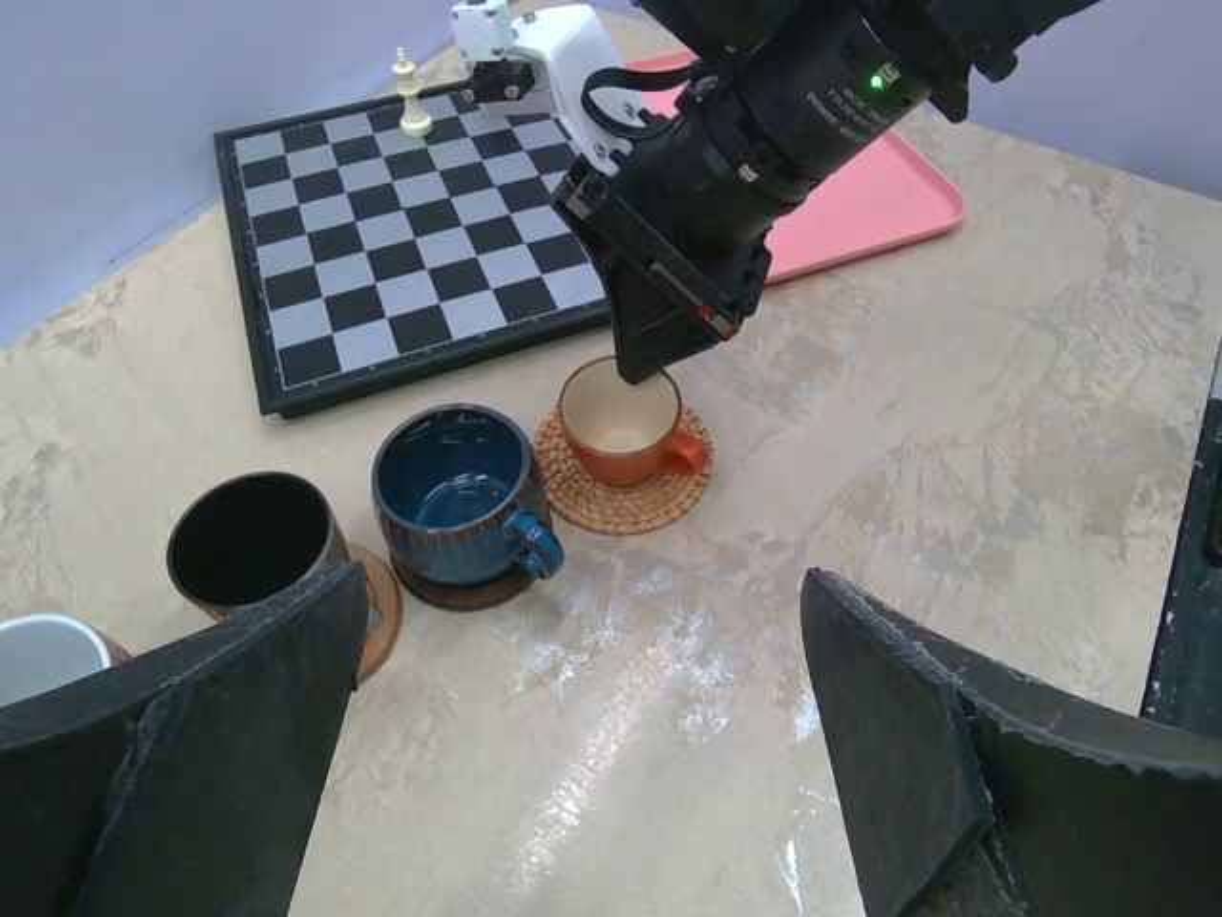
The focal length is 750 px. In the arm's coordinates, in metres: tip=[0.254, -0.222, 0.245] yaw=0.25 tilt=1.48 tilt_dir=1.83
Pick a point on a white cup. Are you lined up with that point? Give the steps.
White cup: at (48, 650)
Going straight down, the gripper lands at: (617, 823)
Gap right in the picture ≈ -0.224 m
Gap up in the picture ≈ 0.048 m
Picture right, in the arm's axes = (cos(yaw), sin(yaw)) = (cos(0.25), sin(0.25)) = (0.969, 0.247)
Picture up, in the arm's axes = (-sin(yaw), cos(yaw)) = (-0.247, 0.969)
Move = gap right × picture right + gap up × picture up = -0.224 × (0.969, 0.247) + 0.048 × (-0.247, 0.969) = (-0.229, -0.009) m
Target = tip + move = (0.254, -0.222) + (-0.229, -0.009) = (0.025, -0.231) m
Distance to move = √((-0.229)² + (-0.009)²) = 0.229 m
Lined up (within 0.02 m)? 0.229 ≥ 0.02, so no
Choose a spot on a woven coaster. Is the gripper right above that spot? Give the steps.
Woven coaster: at (646, 507)
Going straight down, the gripper lands at: (617, 823)
Gap right in the picture ≈ 0.017 m
Gap up in the picture ≈ 0.164 m
Picture right, in the arm's axes = (cos(yaw), sin(yaw)) = (cos(0.25), sin(0.25)) = (0.969, 0.247)
Picture up, in the arm's axes = (-sin(yaw), cos(yaw)) = (-0.247, 0.969)
Move = gap right × picture right + gap up × picture up = 0.017 × (0.969, 0.247) + 0.164 × (-0.247, 0.969) = (-0.024, 0.163) m
Target = tip + move = (0.254, -0.222) + (-0.024, 0.163) = (0.230, -0.059) m
Distance to move = √((-0.024)² + 0.163²) = 0.165 m
Lined up (within 0.02 m)? 0.165 ≥ 0.02, so no
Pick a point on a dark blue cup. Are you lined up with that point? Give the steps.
Dark blue cup: at (461, 501)
Going straight down, the gripper lands at: (617, 823)
Gap right in the picture ≈ -0.086 m
Gap up in the picture ≈ 0.162 m
Picture right, in the arm's axes = (cos(yaw), sin(yaw)) = (cos(0.25), sin(0.25)) = (0.969, 0.247)
Picture up, in the arm's axes = (-sin(yaw), cos(yaw)) = (-0.247, 0.969)
Move = gap right × picture right + gap up × picture up = -0.086 × (0.969, 0.247) + 0.162 × (-0.247, 0.969) = (-0.123, 0.136) m
Target = tip + move = (0.254, -0.222) + (-0.123, 0.136) = (0.131, -0.086) m
Distance to move = √((-0.123)² + 0.136²) = 0.183 m
Lined up (within 0.02 m)? 0.183 ≥ 0.02, so no
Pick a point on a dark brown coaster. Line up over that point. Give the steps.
Dark brown coaster: at (482, 597)
Going straight down, the gripper lands at: (617, 823)
Gap right in the picture ≈ -0.071 m
Gap up in the picture ≈ 0.108 m
Picture right, in the arm's axes = (cos(yaw), sin(yaw)) = (cos(0.25), sin(0.25)) = (0.969, 0.247)
Picture up, in the arm's axes = (-sin(yaw), cos(yaw)) = (-0.247, 0.969)
Move = gap right × picture right + gap up × picture up = -0.071 × (0.969, 0.247) + 0.108 × (-0.247, 0.969) = (-0.095, 0.087) m
Target = tip + move = (0.254, -0.222) + (-0.095, 0.087) = (0.159, -0.135) m
Distance to move = √((-0.095)² + 0.087²) = 0.129 m
Lined up before moving (within 0.02 m)? 0.129 ≥ 0.02, so no
